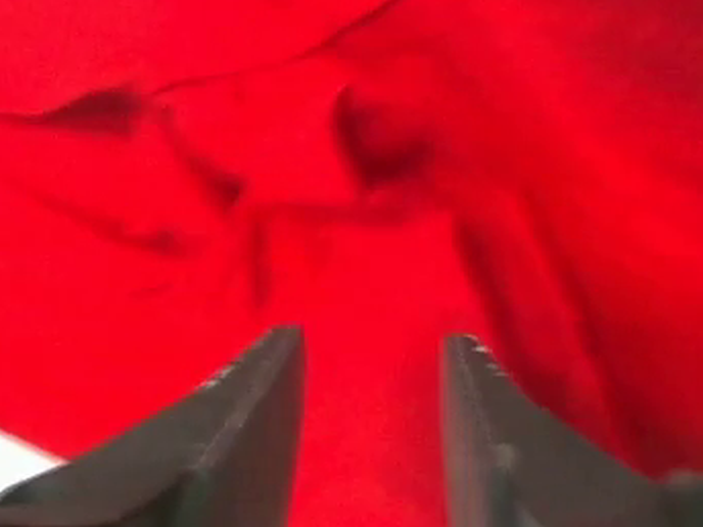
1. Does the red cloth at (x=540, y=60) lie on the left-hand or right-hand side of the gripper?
Right
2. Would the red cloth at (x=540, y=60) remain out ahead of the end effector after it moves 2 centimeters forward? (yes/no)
Yes
